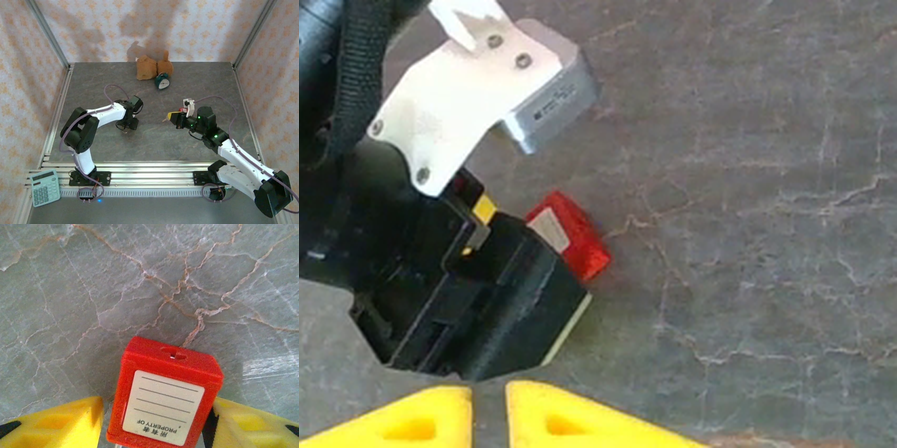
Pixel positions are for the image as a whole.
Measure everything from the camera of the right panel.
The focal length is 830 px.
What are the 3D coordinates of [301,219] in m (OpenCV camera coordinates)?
(-0.095, -0.001, 0.258)

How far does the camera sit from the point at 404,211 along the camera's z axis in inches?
11.37

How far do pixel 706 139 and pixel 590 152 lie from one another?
6.3cm

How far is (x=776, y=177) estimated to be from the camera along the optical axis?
337 millimetres

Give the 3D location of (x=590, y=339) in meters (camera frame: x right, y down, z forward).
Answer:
(-0.004, 0.047, 0.356)

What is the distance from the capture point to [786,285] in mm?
316

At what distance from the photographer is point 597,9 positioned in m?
0.449

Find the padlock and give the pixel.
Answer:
(571, 240)

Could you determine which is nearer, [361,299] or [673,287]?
[361,299]

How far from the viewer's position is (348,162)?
26.9cm

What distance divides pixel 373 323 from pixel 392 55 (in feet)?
1.025

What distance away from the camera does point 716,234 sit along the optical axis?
0.342 meters

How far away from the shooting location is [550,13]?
0.473 metres

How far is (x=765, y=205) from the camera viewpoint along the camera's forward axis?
335mm

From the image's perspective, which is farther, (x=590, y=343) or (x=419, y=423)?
(x=590, y=343)

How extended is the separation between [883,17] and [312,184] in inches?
9.18

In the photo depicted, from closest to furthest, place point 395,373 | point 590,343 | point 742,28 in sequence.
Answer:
1. point 590,343
2. point 742,28
3. point 395,373

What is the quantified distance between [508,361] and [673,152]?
11.9 cm
